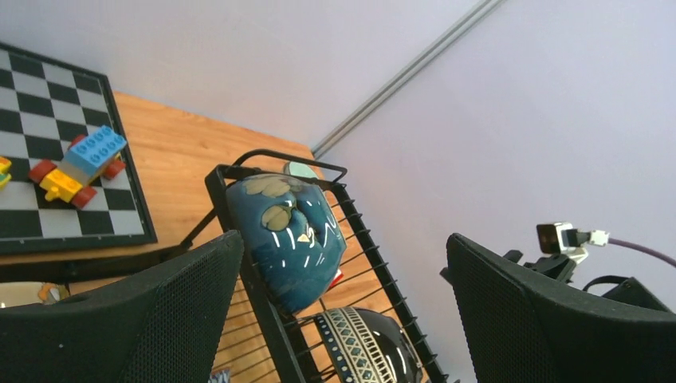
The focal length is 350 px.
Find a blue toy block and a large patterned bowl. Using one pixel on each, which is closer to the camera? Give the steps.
Blue toy block: pixel (90, 155), depth ~ 38.8 cm
Large patterned bowl: pixel (280, 209), depth ~ 24.6 cm
Compare the depths: 24.6 < 38.8
Closer: large patterned bowl
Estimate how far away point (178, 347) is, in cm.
9.3
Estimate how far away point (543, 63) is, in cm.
79.1
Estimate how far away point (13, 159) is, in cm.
38.9
